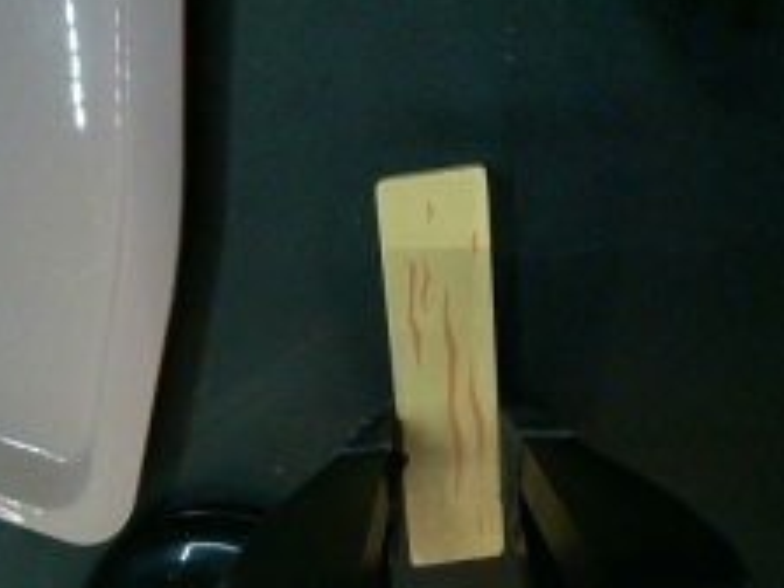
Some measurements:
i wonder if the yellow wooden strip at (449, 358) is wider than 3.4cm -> no
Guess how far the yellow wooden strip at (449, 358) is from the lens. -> It's 12cm away.
